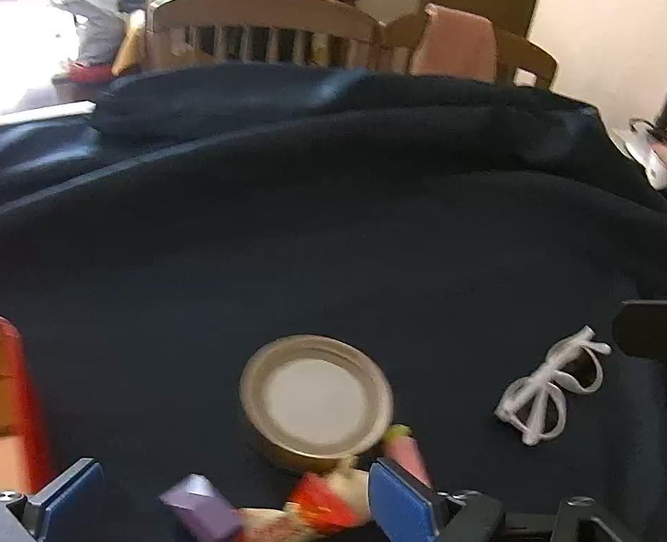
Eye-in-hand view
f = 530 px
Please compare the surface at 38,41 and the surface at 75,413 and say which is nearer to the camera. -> the surface at 75,413
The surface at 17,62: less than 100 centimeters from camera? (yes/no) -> no
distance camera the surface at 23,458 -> 16.6 centimeters
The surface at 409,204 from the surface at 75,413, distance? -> 31.6 centimeters
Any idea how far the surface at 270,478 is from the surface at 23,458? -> 12.5 centimeters
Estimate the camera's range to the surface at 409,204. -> 45.3 centimeters
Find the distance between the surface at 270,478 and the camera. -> 25.0 centimeters
